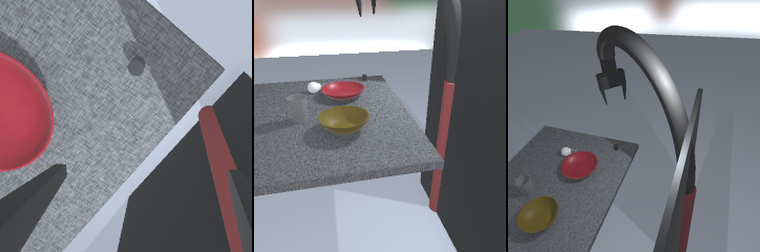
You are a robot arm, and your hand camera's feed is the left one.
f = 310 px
If I'm looking through this camera, how far away is the cylinder near (137, 65)? Answer in centimeters. -> 41.3
Depth to pixel (45, 20), please. Answer in centimeters. -> 44.0
Do you think pixel (178, 165) or pixel (184, 248) is closer to the camera? -> pixel (184, 248)
What's the depth of pixel (181, 247) in this frame? Answer in centimeters. -> 80.3
Tell me the distance from the camera to pixel (113, 117). Answer in centimeters. -> 48.1
What's the depth to pixel (169, 187)? Answer in centimeters. -> 113.1
What distance is there between pixel (181, 247) and the cylinder near (137, 65)? Answer in centimeters. -> 57.6
